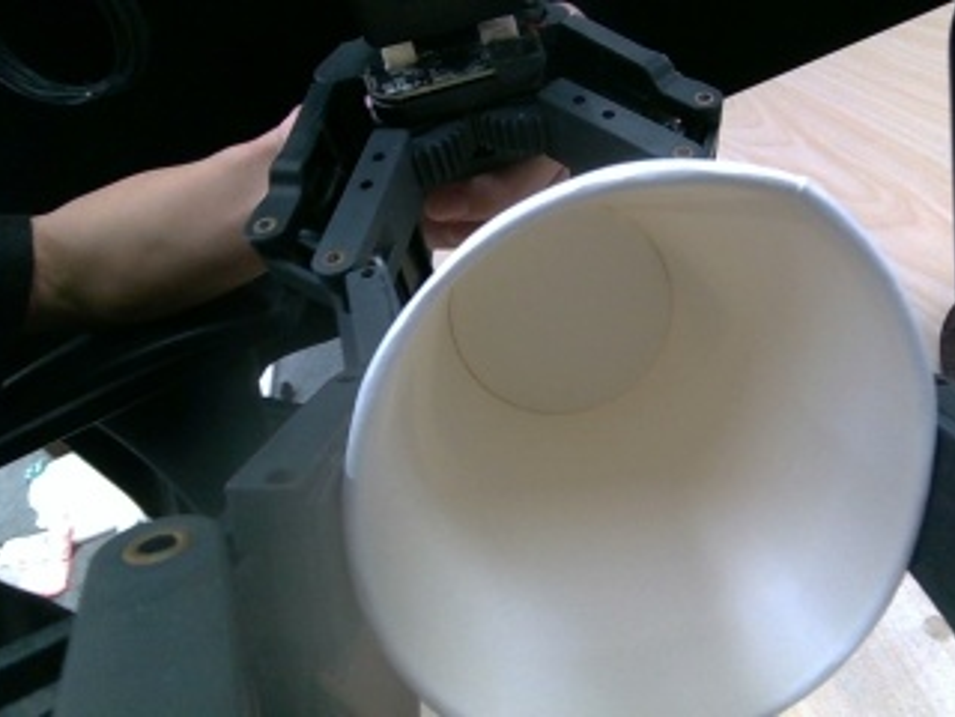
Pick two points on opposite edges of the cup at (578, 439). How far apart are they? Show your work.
Actual size: about 6.7 cm
Opposite edges: (350, 439), (932, 439)
Size in the image = 932 - 350 = 582 px
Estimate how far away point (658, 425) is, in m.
0.132
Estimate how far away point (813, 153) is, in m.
0.378
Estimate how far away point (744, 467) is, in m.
0.105
